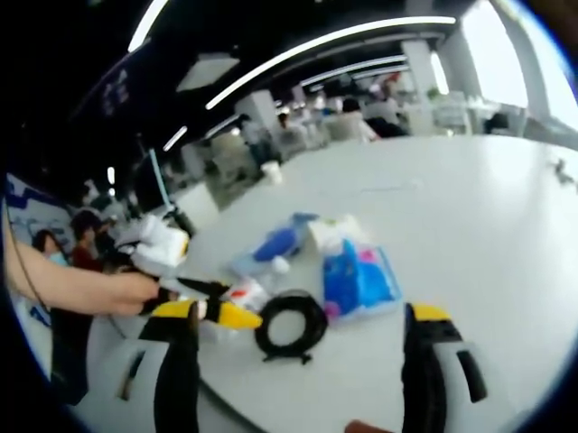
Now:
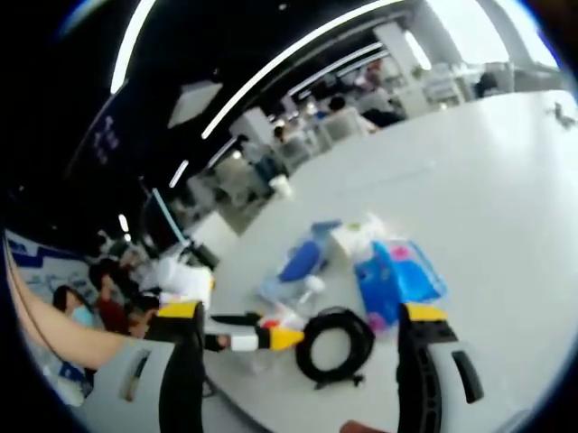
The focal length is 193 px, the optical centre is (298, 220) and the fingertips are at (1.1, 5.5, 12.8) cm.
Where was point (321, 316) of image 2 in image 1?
[284, 296]
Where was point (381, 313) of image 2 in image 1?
[338, 303]
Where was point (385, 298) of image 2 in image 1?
[344, 291]
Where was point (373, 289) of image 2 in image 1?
[335, 281]
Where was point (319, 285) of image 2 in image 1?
[287, 268]
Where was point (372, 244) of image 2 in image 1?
[343, 242]
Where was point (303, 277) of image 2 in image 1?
[274, 258]
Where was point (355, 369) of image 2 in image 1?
[305, 348]
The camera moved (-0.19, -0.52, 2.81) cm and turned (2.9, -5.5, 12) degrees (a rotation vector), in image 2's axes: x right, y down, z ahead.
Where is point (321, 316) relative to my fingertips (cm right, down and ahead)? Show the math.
In image 1: (284, 296)
Lens distortion: small
Without the rotation = (284, 296) rotated by (-2.9, 5.5, -12) degrees = (320, 307)
Parallax in y = 307 - 316 = -9 px, too small to triangulate
Estimated depth ≈ 25.7 cm
Right of the camera ≈ 3.3 cm
Down from the camera ≈ 14.0 cm
From the fingertips = (right, down, depth) - fingertips = (3.3, 14.0, 25.7) - (1.1, 5.5, 12.8) = (2.2, 8.5, 12.9) cm
Between the fingers? no
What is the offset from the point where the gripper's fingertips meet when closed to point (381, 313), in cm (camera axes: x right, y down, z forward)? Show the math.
In image 1: (338, 303)
Lens distortion: too large to triangulate
Estimated depth ≈ 20.4 cm
Right of the camera ≈ 10.3 cm
Down from the camera ≈ 11.5 cm
From the fingertips = (right, down, depth) - fingertips = (10.3, 11.5, 20.4) - (1.1, 5.5, 12.8) = (9.2, 6.0, 7.6) cm
Between the fingers? no
